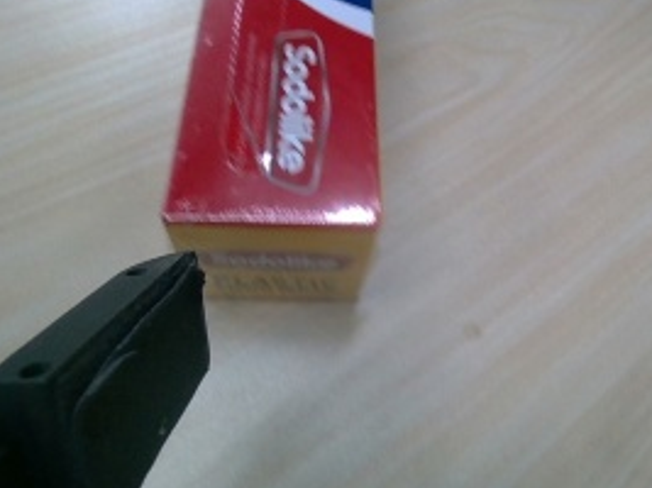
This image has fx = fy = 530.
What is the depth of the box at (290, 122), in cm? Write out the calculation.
Real size ≈ 4.9 cm
Opposite edges: (181, 122), (374, 122)
Size in the image = 374 − 181 = 193 px
Distance from the camera = focal length × real size ÷ size in the image = 530 × 4.9 ÷ 193 = 13.5 cm
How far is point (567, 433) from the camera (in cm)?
16.8
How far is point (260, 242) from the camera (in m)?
0.134
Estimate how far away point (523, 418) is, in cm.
16.8
